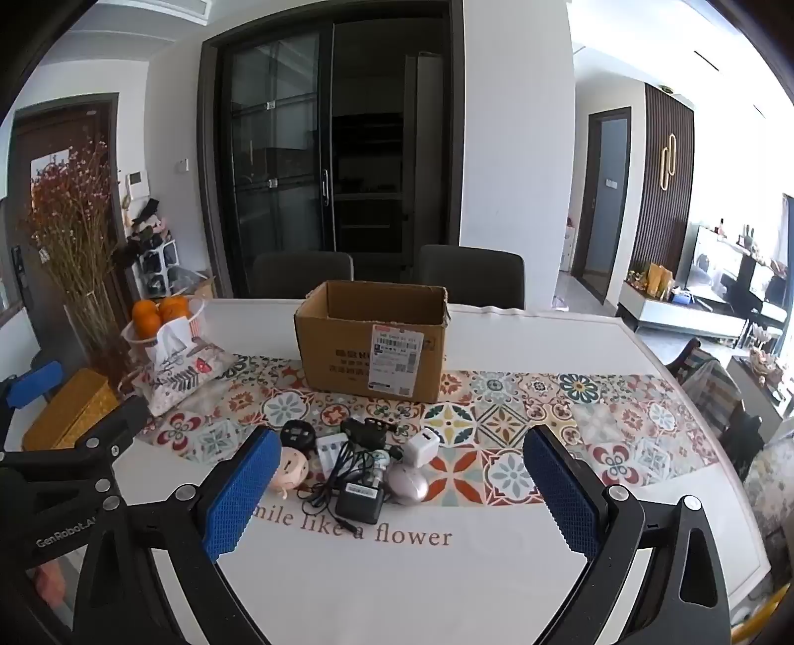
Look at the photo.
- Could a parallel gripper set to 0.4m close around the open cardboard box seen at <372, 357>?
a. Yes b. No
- a. Yes
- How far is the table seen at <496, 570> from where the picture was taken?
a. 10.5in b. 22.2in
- a. 10.5in
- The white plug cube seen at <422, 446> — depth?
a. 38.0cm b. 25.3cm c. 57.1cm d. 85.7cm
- a. 38.0cm
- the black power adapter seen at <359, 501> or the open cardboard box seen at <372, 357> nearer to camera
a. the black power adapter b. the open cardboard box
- a. the black power adapter
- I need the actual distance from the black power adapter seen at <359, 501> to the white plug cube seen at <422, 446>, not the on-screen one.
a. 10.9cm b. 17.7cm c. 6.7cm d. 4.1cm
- a. 10.9cm
